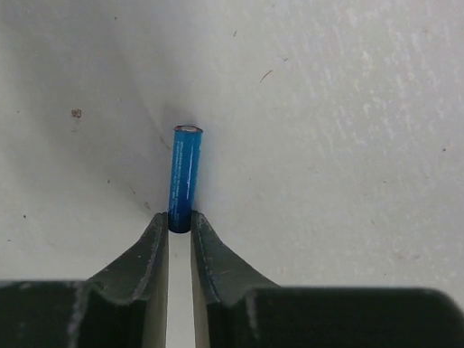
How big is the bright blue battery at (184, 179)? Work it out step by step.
Real size: about 4.5 cm
Opposite edges: (180, 233), (189, 125)
Size in the image = sqrt((189 - 180)^2 + (233 - 125)^2) = 108 px
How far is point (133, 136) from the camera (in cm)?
14.1
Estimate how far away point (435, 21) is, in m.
0.114
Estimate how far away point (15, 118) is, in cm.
14.4
